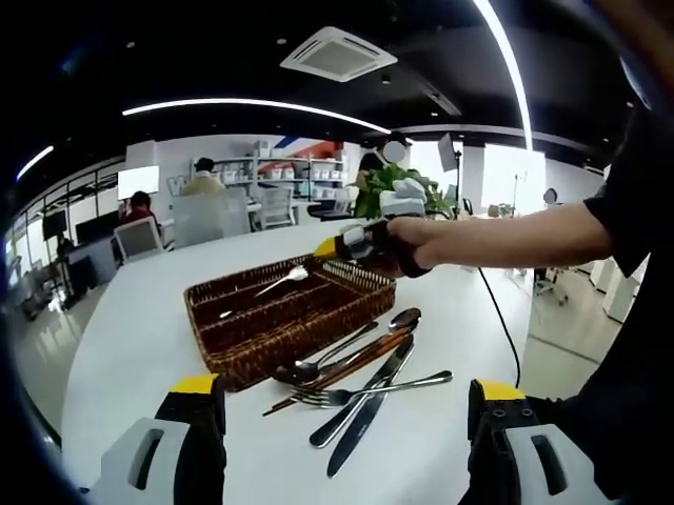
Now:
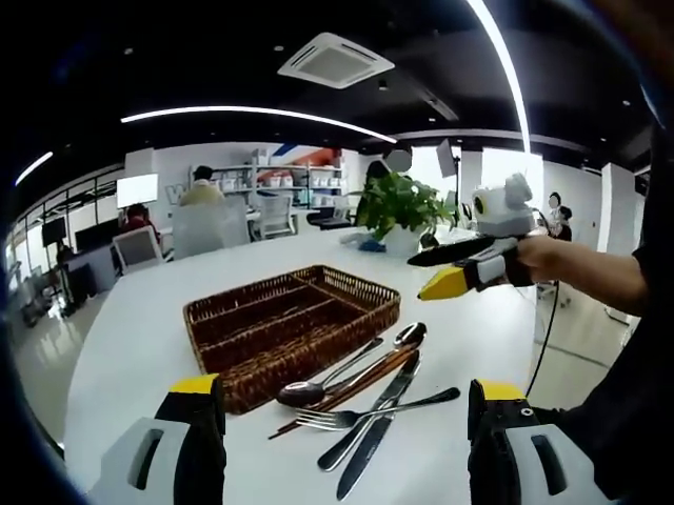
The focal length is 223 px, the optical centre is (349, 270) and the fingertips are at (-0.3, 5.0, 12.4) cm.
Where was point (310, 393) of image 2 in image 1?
[305, 372]
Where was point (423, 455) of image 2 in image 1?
[415, 434]
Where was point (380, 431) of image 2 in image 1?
[373, 410]
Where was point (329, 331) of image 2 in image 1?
[325, 314]
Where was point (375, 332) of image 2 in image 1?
[371, 317]
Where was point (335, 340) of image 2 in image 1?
[331, 321]
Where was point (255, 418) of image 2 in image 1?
[250, 395]
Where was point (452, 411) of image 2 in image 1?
[445, 393]
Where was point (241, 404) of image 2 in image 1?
[237, 381]
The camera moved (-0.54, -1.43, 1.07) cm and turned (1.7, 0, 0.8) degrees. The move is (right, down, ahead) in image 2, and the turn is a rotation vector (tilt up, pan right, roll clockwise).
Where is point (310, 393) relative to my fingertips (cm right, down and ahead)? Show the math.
Match in image 1: (305, 372)
Lens distortion: too large to triangulate
Estimated depth ≈ 22.0 cm
Right of the camera ≈ -4.3 cm
Down from the camera ≈ 13.8 cm
From the fingertips = (right, down, depth) - fingertips = (-4.3, 13.8, 22.0) - (-0.3, 5.0, 12.4) = (-4.0, 8.8, 9.6) cm
Between the fingers? no
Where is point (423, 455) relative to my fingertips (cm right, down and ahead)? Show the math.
Match in image 1: (415, 434)
Lens distortion: too large to triangulate
Estimated depth ≈ 15.3 cm
Right of the camera ≈ 7.3 cm
Down from the camera ≈ 18.1 cm
From the fingertips = (right, down, depth) - fingertips = (7.3, 18.1, 15.3) - (-0.3, 5.0, 12.4) = (7.6, 13.1, 2.9) cm
Between the fingers? no
